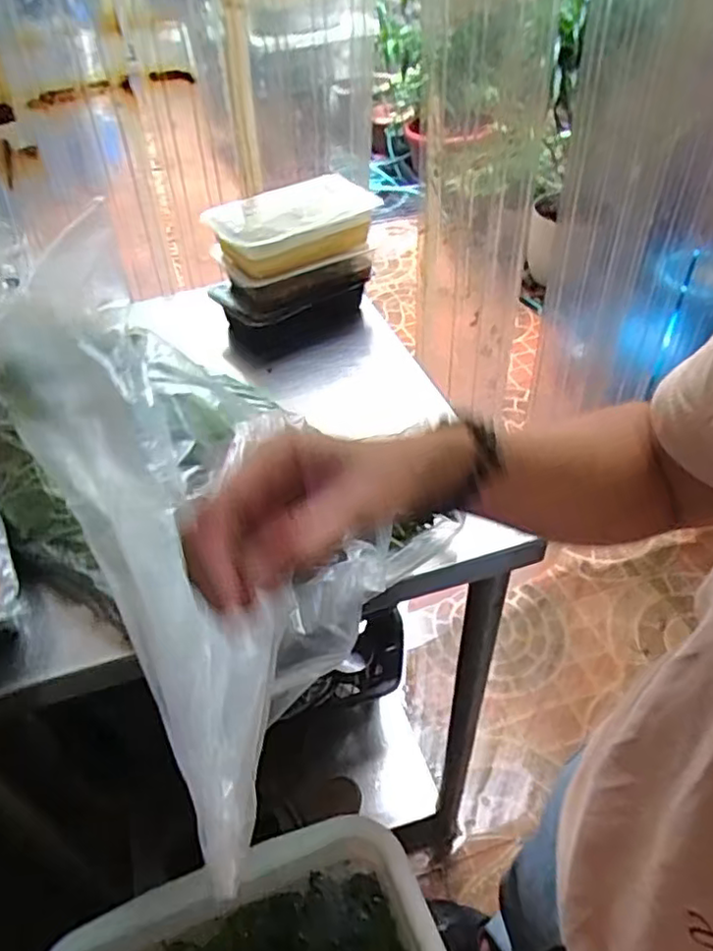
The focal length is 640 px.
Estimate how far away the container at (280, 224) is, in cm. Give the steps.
Opposite edges: (221, 252), (381, 199)
Actual size ≈ 20.8 cm
Size in the image = √((381 − 221)² + (252 − 199)²) = 169 px
Distance = focal length × actual size ÷ size in the image = 640 × 20.8 ÷ 169 = 78.8 cm
